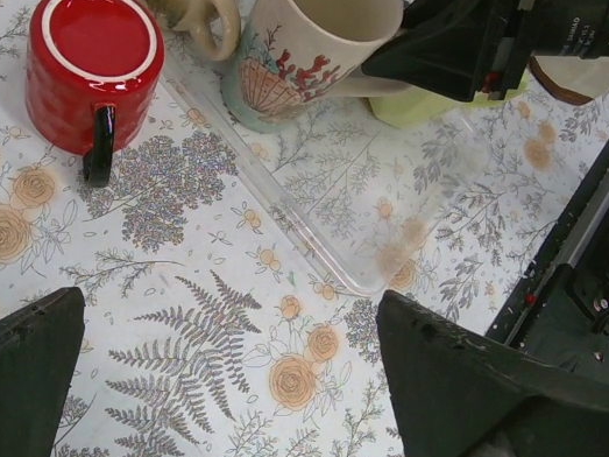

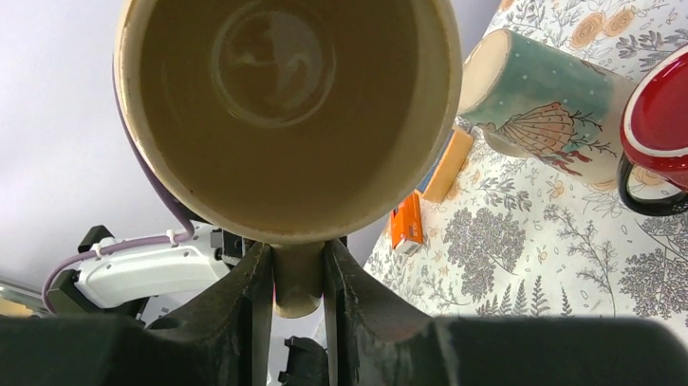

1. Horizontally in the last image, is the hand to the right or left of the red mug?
left
